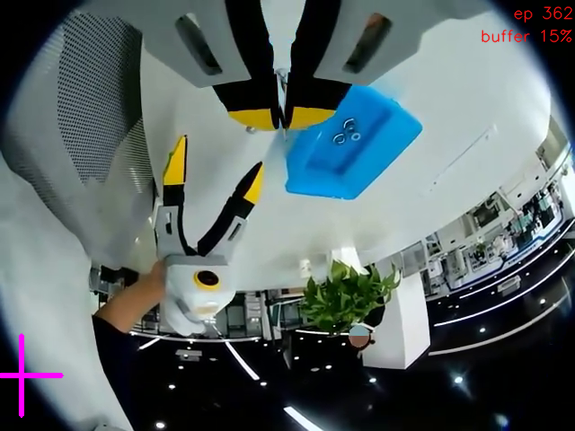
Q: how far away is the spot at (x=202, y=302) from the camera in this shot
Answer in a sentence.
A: It's roughly 0.154 m from the lens.
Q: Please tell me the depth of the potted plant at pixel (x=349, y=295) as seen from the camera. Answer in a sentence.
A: It's about 0.581 m away.
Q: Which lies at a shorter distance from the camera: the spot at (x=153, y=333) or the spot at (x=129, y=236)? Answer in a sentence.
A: The spot at (x=129, y=236) is the nearer one.
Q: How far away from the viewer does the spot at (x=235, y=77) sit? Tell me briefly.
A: About 0.053 m.
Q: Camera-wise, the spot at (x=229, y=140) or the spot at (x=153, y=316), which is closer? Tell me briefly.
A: Closer: the spot at (x=229, y=140)
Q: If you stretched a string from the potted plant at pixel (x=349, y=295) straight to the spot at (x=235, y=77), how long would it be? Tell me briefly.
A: Close to 0.666 m.
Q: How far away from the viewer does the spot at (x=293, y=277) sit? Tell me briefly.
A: Depth: 1.208 m.
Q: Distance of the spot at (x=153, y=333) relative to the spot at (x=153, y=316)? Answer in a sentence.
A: They're about 0.577 m apart.
